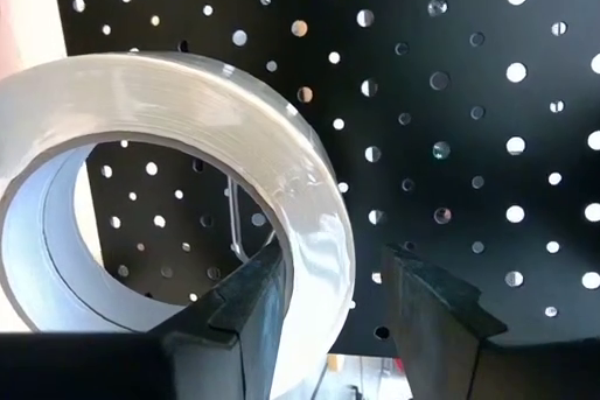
distance from fingertips to the white tape roll seen at (20, 278)	3.7 inches
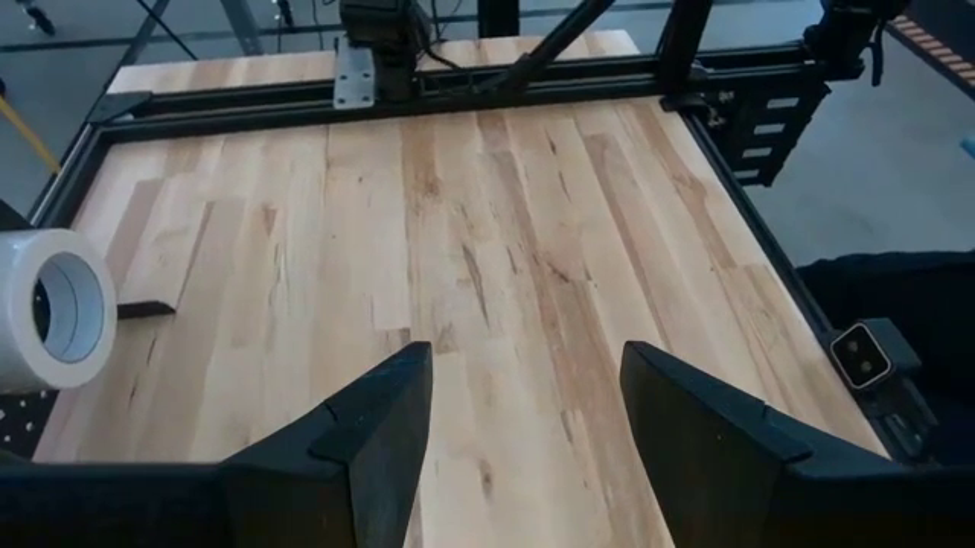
distance from fingertips to the white tape roll seen at (49, 258)	15.5 inches
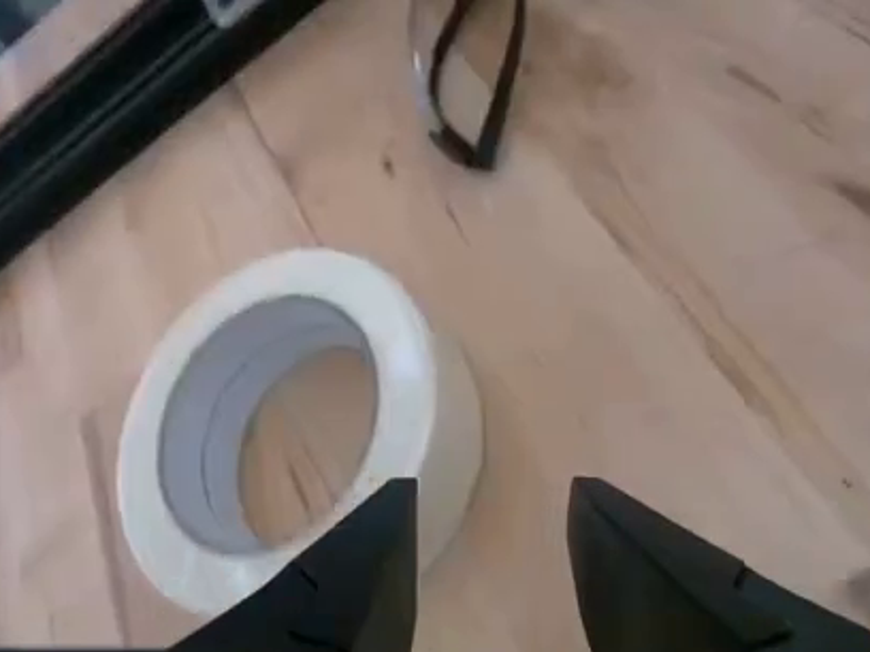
distance from fingertips to the white tape roll seen at (312, 301)	5.1 inches
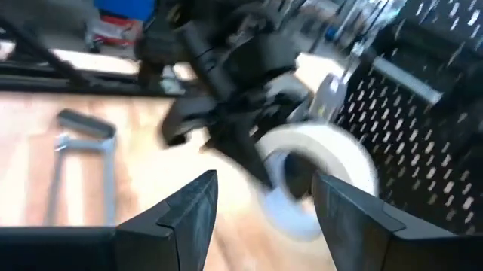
distance from fingertips to the white tape roll seen at (319, 141)	4.0 inches
